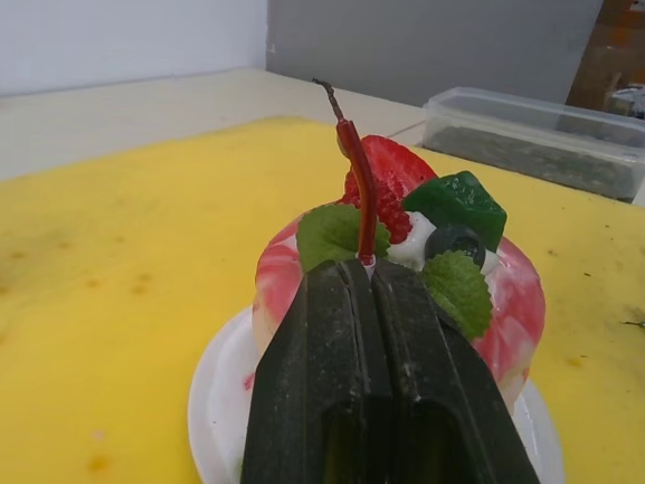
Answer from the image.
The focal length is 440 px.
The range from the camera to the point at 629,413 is 169 millimeters.
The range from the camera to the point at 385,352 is 63 millimeters.
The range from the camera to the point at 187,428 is 143 millimeters.
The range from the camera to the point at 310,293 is 73 millimeters.
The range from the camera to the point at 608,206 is 349 millimeters.
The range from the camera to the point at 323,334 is 64 millimeters.
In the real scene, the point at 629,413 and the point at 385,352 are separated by 160 millimeters, point to point.
